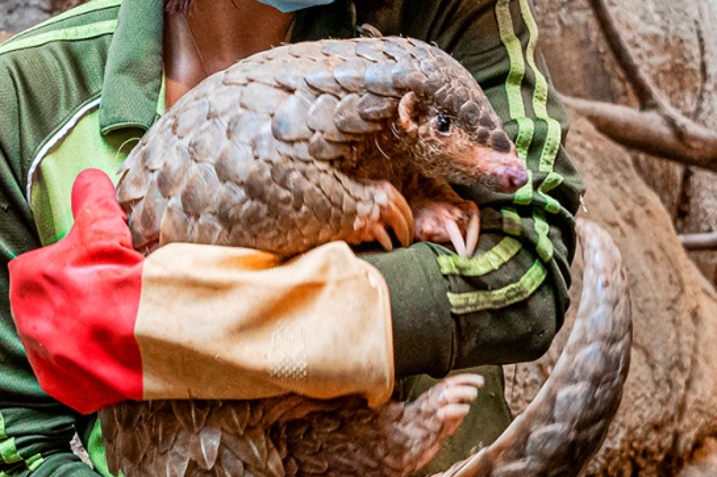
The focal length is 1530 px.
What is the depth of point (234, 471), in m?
1.265
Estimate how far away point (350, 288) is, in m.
1.238
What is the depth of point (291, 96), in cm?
125.6
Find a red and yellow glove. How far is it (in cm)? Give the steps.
Location: (194, 317)
Opposite edges: (9, 293), (391, 338)
Span in the image = sqrt((391 - 9)^2 + (338 - 293)^2) = 385 px
True span ≈ 31.0 cm
Depth = focal length * true span / span in the image = 1530 * 31.0 / 385 = 123.2 cm
